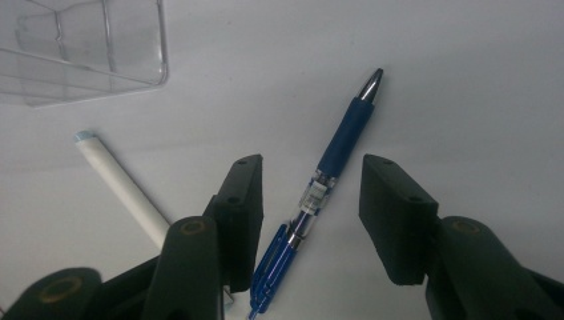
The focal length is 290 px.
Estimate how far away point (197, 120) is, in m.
0.17
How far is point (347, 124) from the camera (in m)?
0.13
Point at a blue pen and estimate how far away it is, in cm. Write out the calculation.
Position in the image: (293, 232)
Edge pixels: (306, 189), (326, 200)
Size in the image = √((326 - 306)² + (200 - 189)²) = 23 px
True size ≈ 1.1 cm
Distance = focal length · true size / size in the image = 290 · 1.1 / 23 = 13.9 cm
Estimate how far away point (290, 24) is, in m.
0.14
